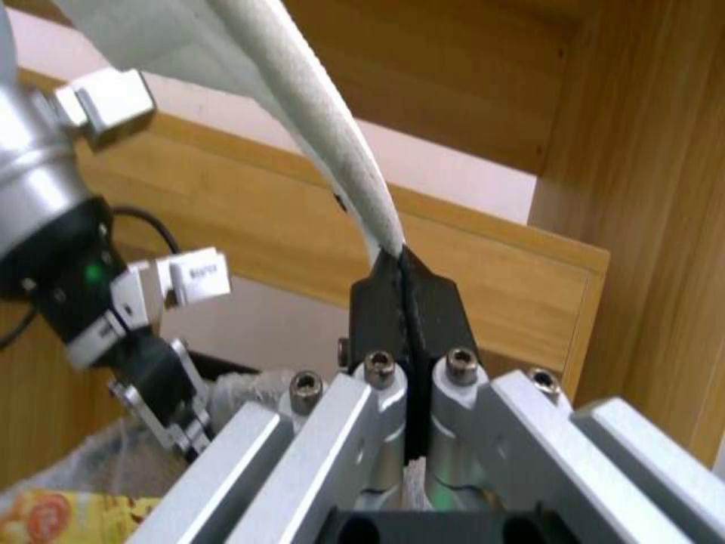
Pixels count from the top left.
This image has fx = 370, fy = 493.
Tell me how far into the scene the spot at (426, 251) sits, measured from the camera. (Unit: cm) Somewhere near 30.9 centimeters.
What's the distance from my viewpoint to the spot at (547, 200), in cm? It's 60.1 centimeters away.
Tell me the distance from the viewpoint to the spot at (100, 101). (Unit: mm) 217 millimeters or so.
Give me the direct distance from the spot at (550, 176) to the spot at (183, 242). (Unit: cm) About 55.9 centimeters.
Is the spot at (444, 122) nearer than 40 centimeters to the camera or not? nope
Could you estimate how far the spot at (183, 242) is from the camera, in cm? Estimated at 30.1 centimeters.
